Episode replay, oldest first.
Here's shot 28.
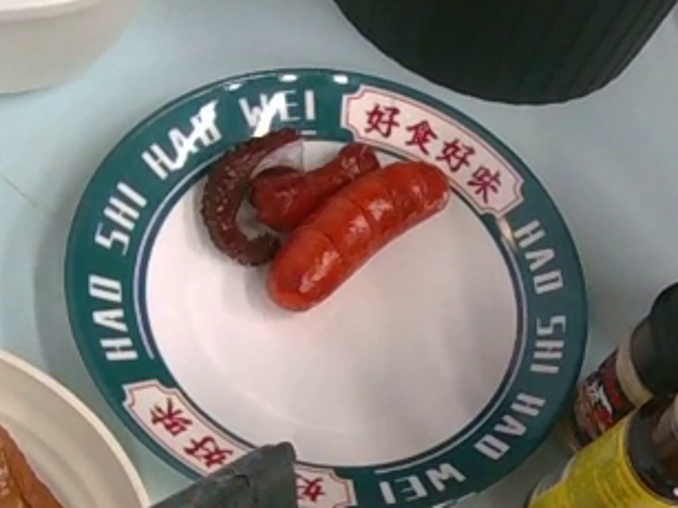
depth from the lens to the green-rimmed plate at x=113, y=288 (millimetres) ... 377
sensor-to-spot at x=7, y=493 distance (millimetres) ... 329
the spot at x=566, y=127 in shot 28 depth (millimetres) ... 473
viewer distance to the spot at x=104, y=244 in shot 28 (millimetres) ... 383
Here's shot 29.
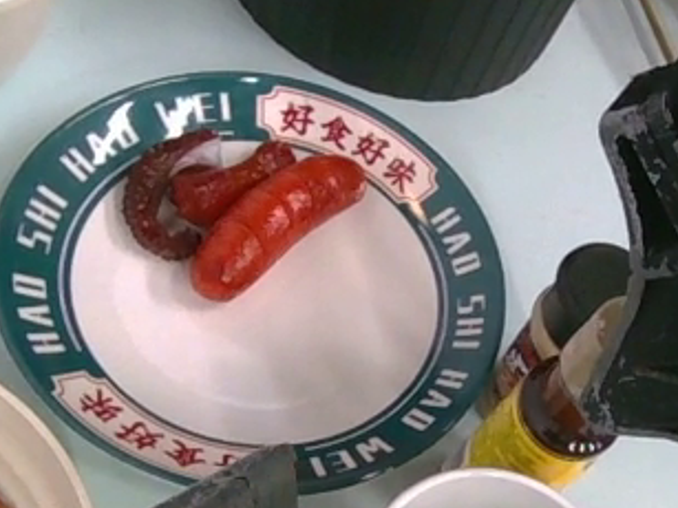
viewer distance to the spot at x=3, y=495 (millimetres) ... 359
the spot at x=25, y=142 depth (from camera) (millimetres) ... 448
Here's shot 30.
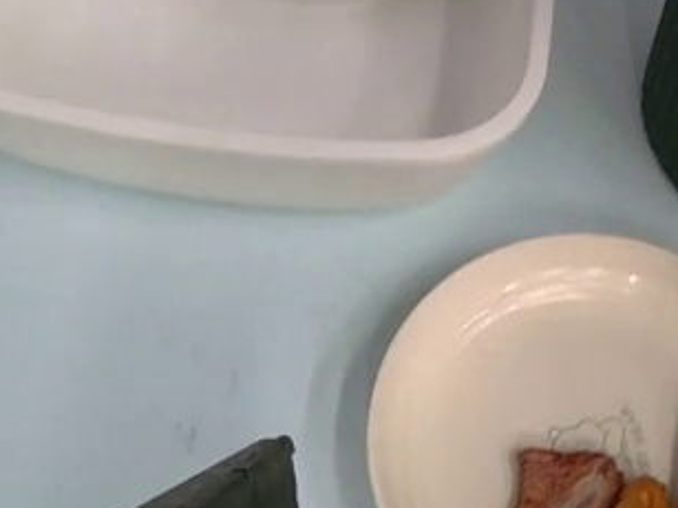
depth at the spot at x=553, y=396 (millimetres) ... 416
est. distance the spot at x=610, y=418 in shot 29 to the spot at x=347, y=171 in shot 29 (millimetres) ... 211
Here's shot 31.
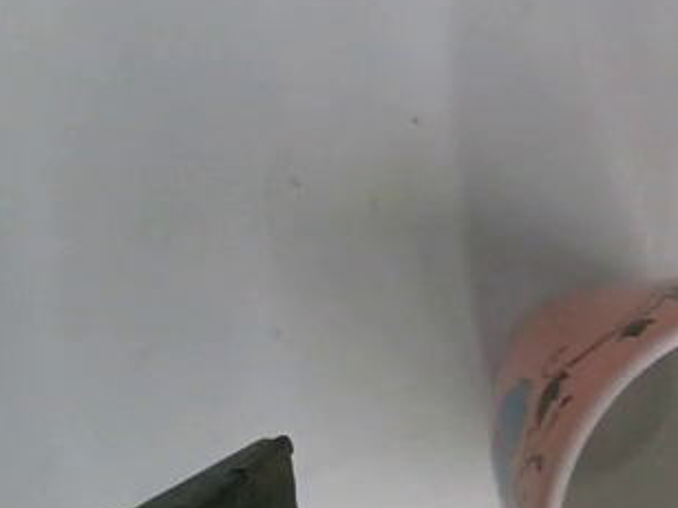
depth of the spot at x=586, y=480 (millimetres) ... 249
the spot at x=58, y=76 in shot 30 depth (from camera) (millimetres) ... 497
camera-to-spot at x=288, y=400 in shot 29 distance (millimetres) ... 395
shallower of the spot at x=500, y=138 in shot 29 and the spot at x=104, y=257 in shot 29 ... spot at x=104, y=257 in shot 29
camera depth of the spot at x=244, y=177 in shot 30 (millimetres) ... 425
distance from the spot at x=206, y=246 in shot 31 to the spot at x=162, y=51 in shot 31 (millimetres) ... 46
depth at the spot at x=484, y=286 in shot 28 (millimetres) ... 411
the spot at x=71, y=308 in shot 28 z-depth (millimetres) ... 361
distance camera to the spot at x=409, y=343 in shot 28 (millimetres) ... 394
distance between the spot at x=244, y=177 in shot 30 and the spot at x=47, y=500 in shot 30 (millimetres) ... 149
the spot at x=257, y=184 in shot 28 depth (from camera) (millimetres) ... 397
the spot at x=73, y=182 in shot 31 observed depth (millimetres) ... 246
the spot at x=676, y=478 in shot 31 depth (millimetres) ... 230
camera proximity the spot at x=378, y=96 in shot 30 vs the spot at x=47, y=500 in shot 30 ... spot at x=47, y=500 in shot 30
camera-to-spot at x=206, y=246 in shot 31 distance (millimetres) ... 250
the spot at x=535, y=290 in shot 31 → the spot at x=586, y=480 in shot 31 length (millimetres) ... 54
